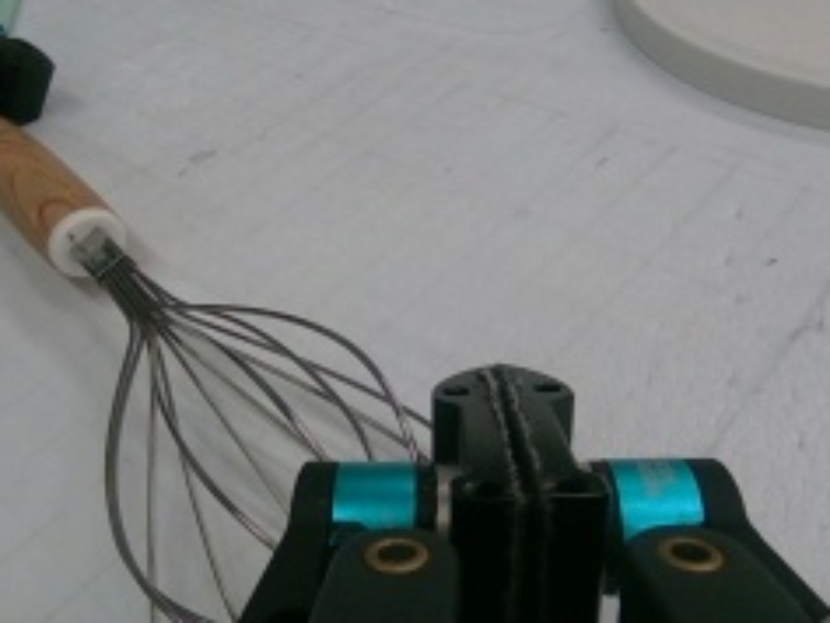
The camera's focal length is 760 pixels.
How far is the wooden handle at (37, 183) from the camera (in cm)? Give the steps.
Actual size ≈ 2.1 cm
Edge pixels: (8, 213), (60, 161)
Apparent size = √((60 - 8)² + (213 - 161)²) = 74 px
Depth = focal length · actual size / apparent size = 760 · 2.1 / 74 = 21.6 cm
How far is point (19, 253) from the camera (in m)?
0.224
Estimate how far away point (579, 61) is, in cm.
25.9
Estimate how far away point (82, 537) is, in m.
0.156
